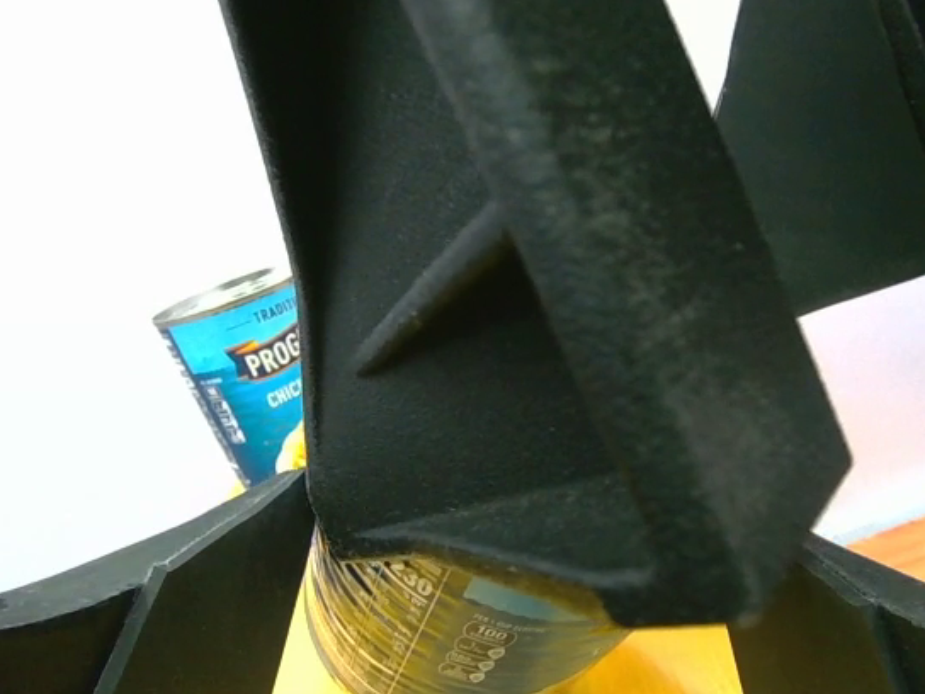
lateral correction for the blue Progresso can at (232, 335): Left.
